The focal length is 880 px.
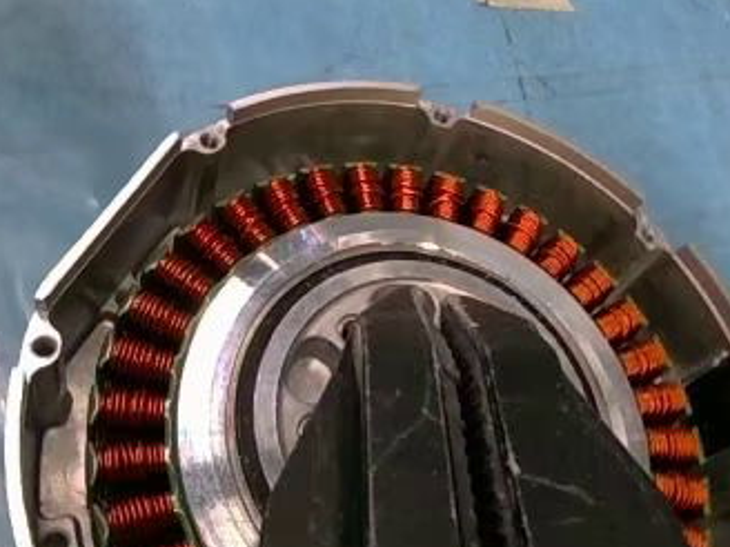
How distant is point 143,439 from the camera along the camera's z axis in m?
0.098

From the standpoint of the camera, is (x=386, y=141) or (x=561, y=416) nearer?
(x=561, y=416)

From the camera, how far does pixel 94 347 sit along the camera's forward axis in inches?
4.04

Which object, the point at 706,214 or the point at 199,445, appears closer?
the point at 199,445

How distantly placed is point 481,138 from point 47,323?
65mm

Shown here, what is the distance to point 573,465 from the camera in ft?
0.224

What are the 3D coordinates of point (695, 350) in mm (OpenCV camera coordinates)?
(46, 11, 125)

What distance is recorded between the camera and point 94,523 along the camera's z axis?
94mm

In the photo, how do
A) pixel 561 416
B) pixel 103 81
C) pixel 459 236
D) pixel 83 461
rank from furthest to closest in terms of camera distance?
pixel 103 81 → pixel 459 236 → pixel 83 461 → pixel 561 416

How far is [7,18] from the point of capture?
0.495 feet

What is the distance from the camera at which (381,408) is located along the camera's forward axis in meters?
0.075

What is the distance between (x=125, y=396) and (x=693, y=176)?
5.03 inches

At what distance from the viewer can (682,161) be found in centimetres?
18.1

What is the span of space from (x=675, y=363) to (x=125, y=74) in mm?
102

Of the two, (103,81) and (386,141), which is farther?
(103,81)

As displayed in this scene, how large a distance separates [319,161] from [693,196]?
0.294 ft

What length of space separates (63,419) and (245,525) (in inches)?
0.94

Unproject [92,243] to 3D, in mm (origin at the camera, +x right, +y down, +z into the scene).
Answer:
(-31, -3, 97)

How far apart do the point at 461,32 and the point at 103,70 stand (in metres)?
0.074

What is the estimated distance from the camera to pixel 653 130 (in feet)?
0.602

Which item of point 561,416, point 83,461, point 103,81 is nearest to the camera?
point 561,416

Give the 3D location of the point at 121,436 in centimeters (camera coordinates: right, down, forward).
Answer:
(-2.7, 1.8, 9.8)

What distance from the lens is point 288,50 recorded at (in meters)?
0.166
